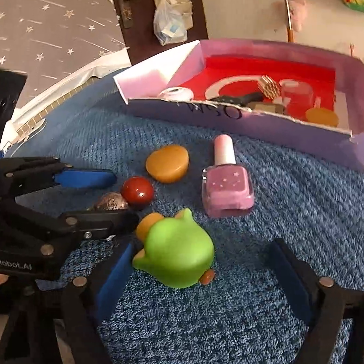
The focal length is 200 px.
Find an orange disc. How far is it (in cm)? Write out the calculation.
Location: (167, 163)
Opposite edges: (145, 168), (189, 160)
Span in pixels = sqrt((189 - 145)^2 + (168 - 160)^2) = 45 px
Physical span ≈ 3.8 cm
Distance = focal length * physical span / span in pixels = 200 * 3.8 / 45 = 16.9 cm
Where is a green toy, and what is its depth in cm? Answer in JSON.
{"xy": [175, 252], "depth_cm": 9.4}
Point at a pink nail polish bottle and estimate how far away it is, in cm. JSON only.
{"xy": [227, 184], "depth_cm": 13.4}
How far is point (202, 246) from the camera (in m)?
0.100
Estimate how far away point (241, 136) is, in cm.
19.6
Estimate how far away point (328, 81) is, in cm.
25.0
